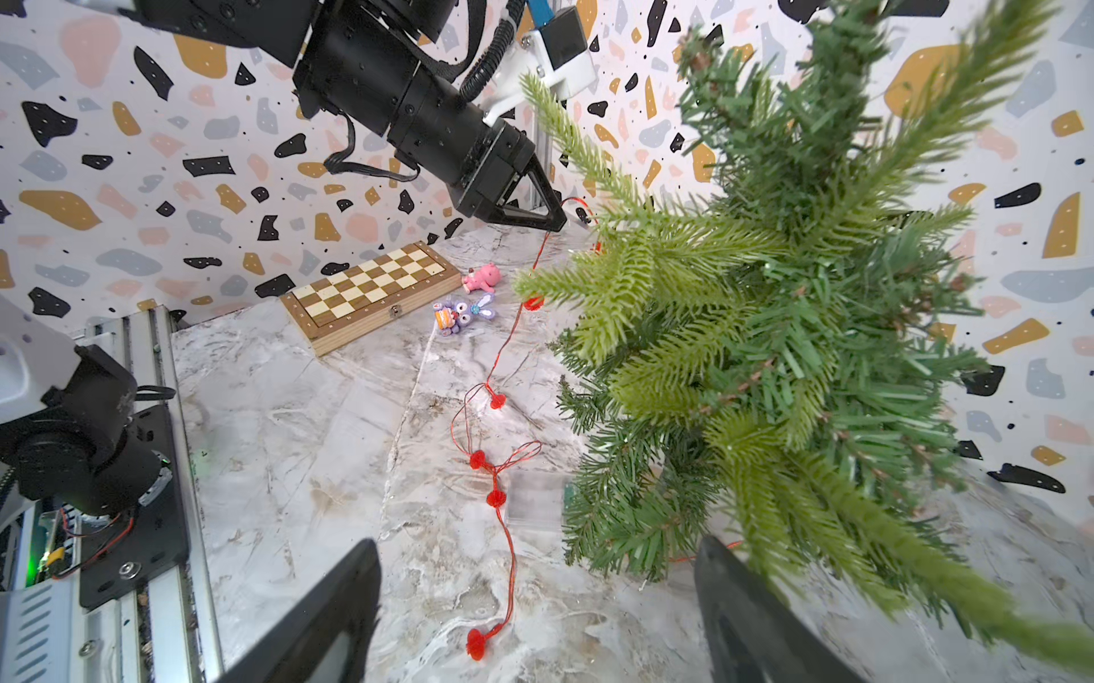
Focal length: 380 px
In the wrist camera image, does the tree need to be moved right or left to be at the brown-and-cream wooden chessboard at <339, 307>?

Left

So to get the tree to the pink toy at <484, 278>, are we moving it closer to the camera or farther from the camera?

Farther

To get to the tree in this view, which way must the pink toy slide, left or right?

Right

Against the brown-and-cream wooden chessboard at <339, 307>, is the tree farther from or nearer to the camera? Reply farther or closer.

Closer

